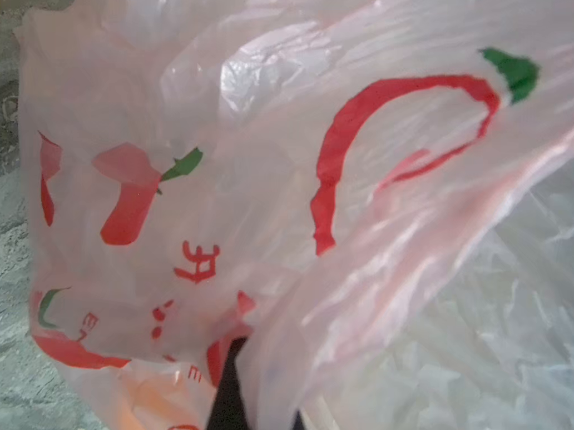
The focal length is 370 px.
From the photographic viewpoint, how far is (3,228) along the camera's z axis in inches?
8.52

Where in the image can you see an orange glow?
(139, 406)

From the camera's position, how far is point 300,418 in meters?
0.076

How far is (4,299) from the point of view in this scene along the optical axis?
0.718ft

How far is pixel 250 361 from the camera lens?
88mm

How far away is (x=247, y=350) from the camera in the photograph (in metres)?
0.089

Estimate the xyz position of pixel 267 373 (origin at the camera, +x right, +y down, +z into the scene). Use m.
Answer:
(-0.004, 0.030, 0.084)

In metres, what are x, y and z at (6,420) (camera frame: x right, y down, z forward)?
(-0.161, 0.108, 0.222)

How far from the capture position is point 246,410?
76 millimetres

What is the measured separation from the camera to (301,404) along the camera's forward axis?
7.8cm

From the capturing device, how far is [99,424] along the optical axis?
24.1 centimetres
